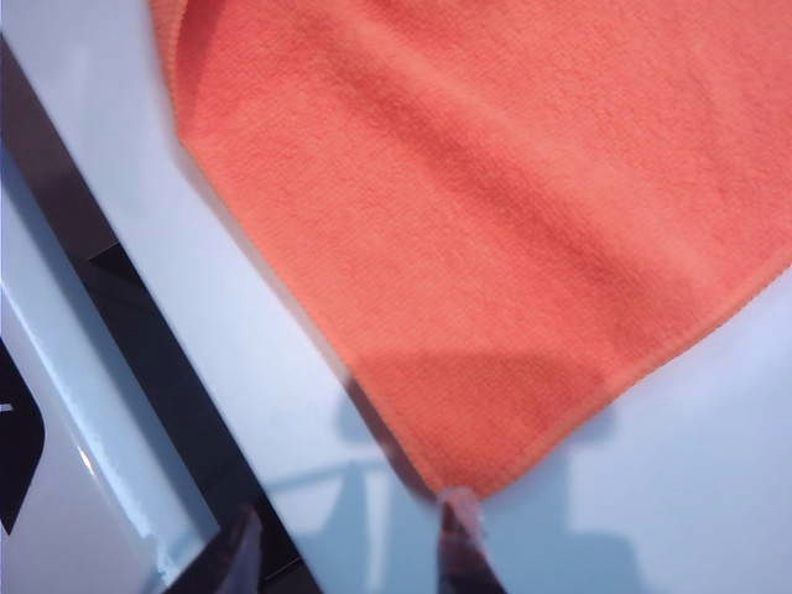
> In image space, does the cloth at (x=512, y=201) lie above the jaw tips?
yep
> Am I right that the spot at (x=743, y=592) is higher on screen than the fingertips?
nope
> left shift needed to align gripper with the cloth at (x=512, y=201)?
nope
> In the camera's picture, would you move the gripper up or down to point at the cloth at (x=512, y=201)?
up
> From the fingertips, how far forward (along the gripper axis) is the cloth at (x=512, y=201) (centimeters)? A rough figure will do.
11
